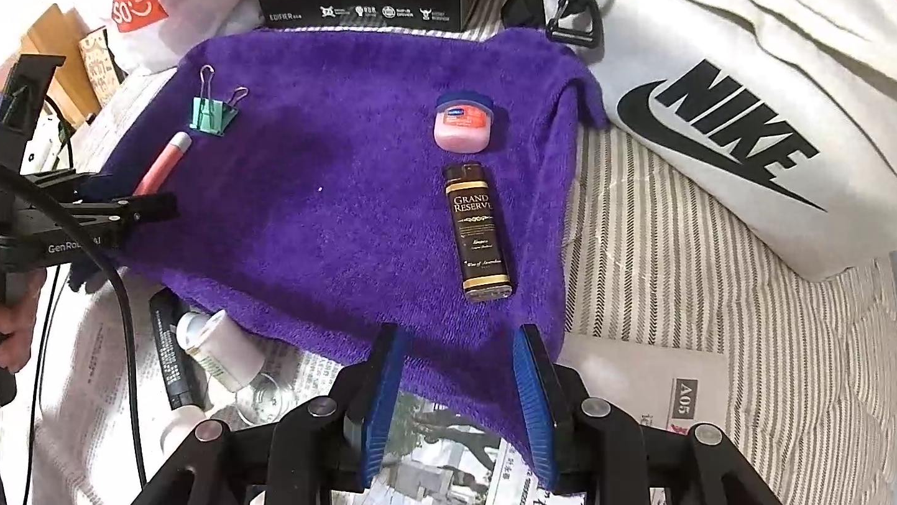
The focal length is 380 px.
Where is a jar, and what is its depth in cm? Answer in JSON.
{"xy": [464, 121], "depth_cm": 21.7}
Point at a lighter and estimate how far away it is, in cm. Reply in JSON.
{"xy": [479, 231], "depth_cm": 19.3}
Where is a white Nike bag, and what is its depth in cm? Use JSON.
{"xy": [730, 94], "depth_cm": 15.2}
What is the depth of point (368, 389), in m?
0.083
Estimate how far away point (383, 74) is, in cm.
25.6
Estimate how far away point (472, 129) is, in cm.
21.6
